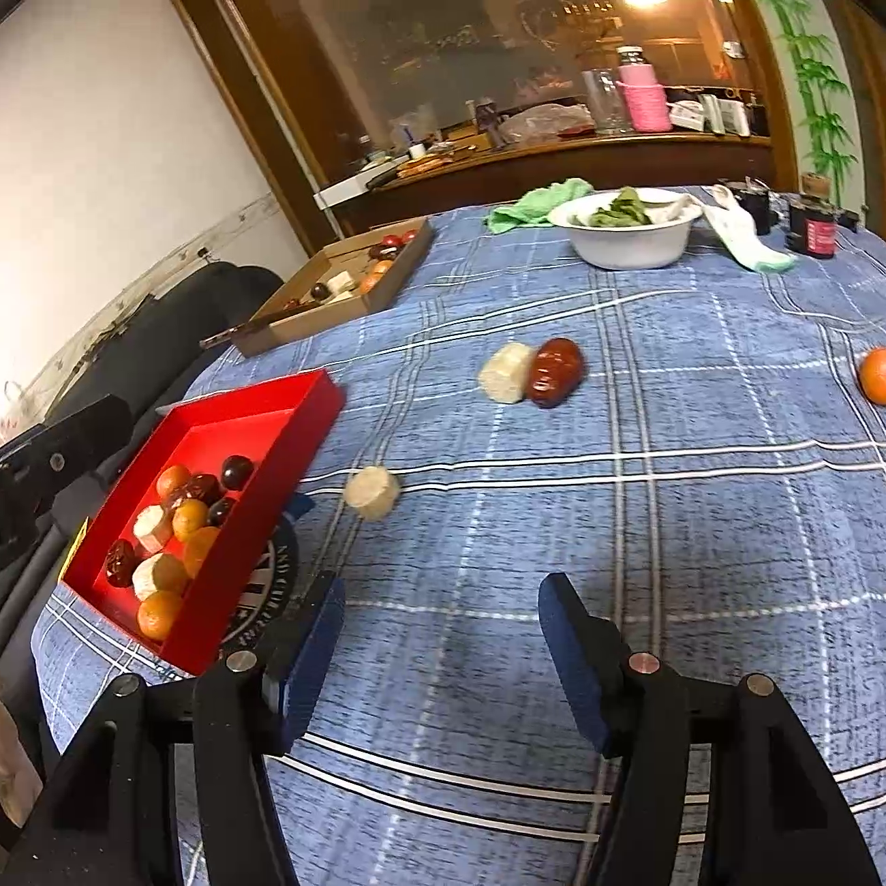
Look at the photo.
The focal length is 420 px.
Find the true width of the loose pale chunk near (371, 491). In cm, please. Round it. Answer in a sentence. The width across the loose pale chunk near (371, 491) works out to 3 cm.
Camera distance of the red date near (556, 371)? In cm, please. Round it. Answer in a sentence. Measured from the camera, the red date near (556, 371) is 23 cm away.
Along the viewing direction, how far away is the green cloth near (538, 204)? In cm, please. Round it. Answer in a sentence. The camera sees the green cloth near (538, 204) at a depth of 49 cm.
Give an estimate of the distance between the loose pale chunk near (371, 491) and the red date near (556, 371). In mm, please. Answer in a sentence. The 3D distance between the loose pale chunk near (371, 491) and the red date near (556, 371) comes to 123 mm.
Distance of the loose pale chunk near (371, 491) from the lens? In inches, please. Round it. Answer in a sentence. In camera coordinates, the loose pale chunk near (371, 491) has a depth of 9 in.
